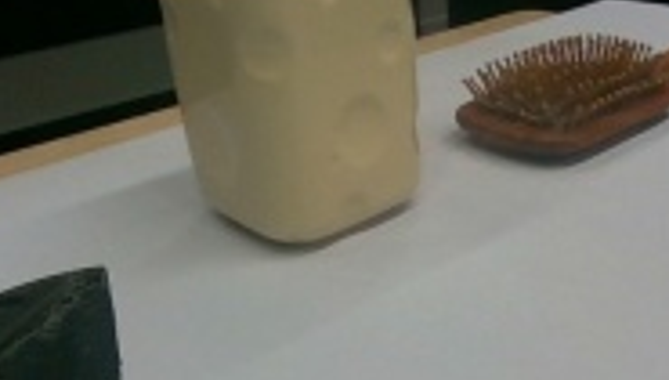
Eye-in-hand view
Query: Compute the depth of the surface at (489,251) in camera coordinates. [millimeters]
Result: 318 mm
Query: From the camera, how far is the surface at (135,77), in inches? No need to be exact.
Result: 74 in
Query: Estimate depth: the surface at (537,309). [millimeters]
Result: 275 mm
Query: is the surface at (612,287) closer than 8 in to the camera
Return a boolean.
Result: false
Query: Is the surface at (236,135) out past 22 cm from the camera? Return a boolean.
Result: true
